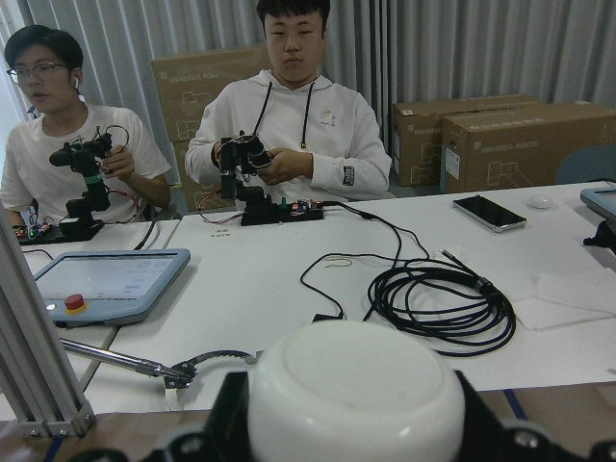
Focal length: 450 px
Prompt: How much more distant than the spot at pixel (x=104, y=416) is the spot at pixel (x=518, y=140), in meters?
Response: Close to 1.99 m.

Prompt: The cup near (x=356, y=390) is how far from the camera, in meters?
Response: That's 0.11 m.

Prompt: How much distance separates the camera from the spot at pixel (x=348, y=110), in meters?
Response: Roughly 1.38 m from the viewpoint.

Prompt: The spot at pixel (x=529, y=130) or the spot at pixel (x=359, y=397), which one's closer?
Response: The spot at pixel (x=359, y=397) is closer.

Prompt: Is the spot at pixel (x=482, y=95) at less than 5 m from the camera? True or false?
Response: True.

